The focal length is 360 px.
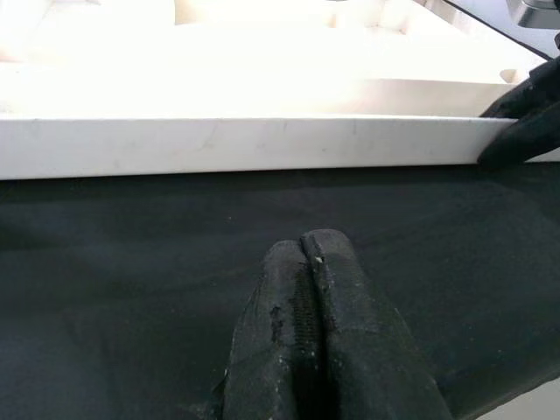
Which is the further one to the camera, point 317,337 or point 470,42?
point 470,42

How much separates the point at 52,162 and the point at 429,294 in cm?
16.3

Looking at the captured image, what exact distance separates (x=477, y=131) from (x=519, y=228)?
0.055 m

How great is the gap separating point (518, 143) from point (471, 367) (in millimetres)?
160

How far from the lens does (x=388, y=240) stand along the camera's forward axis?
161mm

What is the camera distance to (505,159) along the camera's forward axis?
0.206m

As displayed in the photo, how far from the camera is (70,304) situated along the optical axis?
121 millimetres

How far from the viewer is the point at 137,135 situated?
5.66 inches

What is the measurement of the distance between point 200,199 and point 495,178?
0.167m

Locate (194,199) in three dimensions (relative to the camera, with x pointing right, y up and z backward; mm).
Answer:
(-39, 4, -158)

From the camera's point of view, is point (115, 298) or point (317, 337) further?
point (115, 298)

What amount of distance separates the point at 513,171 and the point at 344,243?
198 millimetres

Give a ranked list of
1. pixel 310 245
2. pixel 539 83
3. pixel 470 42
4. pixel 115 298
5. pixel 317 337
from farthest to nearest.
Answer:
pixel 470 42 > pixel 539 83 > pixel 115 298 > pixel 310 245 > pixel 317 337

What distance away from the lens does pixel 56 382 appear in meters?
0.103

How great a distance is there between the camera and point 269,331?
0.190ft

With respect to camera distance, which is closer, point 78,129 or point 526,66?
point 78,129

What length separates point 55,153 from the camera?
14.2 cm

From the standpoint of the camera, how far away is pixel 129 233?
0.465ft

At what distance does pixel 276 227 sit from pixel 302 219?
13 millimetres

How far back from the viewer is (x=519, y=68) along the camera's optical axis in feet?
1.003

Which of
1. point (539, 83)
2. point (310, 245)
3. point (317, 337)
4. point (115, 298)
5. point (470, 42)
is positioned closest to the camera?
point (317, 337)

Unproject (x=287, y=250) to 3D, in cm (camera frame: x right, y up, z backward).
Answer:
(0.1, -0.9, -7.8)

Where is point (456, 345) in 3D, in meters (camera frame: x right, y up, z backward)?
(0.065, -0.051, -0.133)
